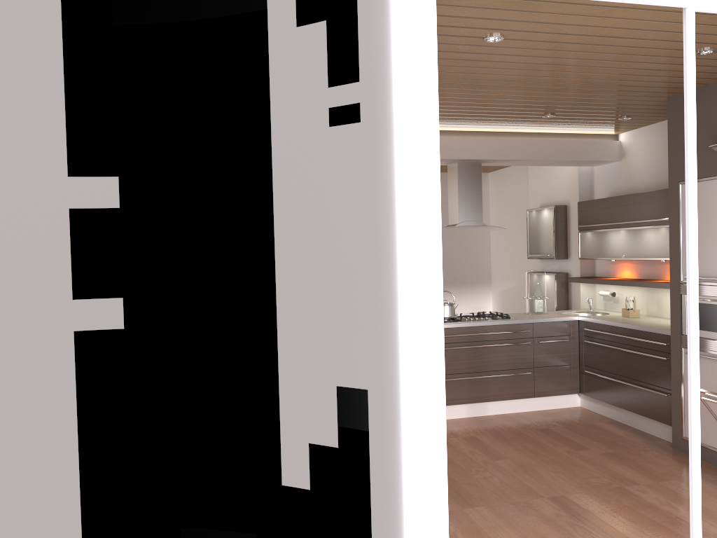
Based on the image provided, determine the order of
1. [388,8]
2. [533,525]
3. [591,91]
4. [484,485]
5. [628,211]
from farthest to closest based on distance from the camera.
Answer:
[628,211], [591,91], [484,485], [533,525], [388,8]

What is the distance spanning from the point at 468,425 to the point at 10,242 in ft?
14.9

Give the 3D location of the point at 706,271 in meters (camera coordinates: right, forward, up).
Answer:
(2.49, 4.45, -0.02)

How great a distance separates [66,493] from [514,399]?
4.82m

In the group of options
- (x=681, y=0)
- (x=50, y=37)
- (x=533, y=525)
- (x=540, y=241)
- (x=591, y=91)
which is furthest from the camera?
(x=540, y=241)

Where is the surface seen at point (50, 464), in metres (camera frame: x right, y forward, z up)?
(-0.90, 1.81, -0.57)

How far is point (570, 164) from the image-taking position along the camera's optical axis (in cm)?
636

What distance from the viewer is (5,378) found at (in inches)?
69.9

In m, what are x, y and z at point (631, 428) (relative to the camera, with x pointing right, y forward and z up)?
(2.37, 5.37, -1.38)

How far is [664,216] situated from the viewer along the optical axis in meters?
5.22

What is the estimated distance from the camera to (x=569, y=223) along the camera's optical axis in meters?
6.85

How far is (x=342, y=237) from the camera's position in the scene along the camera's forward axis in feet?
6.59

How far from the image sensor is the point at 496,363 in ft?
19.2

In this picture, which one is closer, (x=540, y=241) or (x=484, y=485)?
(x=484, y=485)

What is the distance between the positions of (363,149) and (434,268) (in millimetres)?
468

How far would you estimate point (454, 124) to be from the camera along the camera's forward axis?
5519 millimetres

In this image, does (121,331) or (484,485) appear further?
(484,485)

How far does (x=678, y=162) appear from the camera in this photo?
467cm

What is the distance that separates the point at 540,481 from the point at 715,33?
292 cm

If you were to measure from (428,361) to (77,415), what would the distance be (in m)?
1.11

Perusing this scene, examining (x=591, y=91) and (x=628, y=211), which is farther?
(x=628, y=211)

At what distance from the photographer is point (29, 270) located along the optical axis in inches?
70.3

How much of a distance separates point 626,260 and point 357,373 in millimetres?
4956
